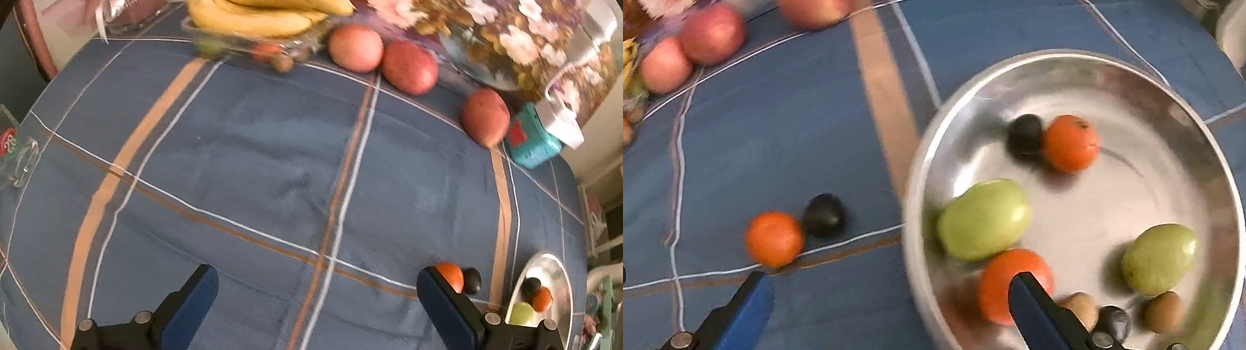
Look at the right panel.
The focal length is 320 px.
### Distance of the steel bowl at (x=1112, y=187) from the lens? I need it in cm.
Maybe 16.8 cm.

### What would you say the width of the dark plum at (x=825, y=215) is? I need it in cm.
About 2.9 cm.

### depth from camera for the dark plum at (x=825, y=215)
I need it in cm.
About 18.3 cm from the camera.

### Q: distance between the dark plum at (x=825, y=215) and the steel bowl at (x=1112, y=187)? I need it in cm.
roughly 18.6 cm

